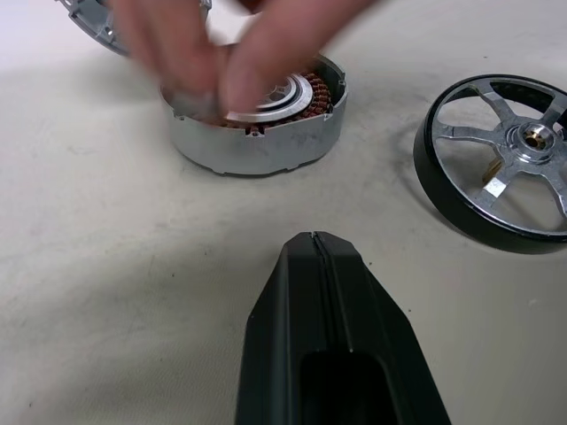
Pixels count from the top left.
range to the spot at (515, 160): 14.3 centimeters
range to the spot at (419, 353): 6.1 centimeters
range to the spot at (267, 104): 16.8 centimeters
range to the spot at (280, 17): 8.2 centimeters
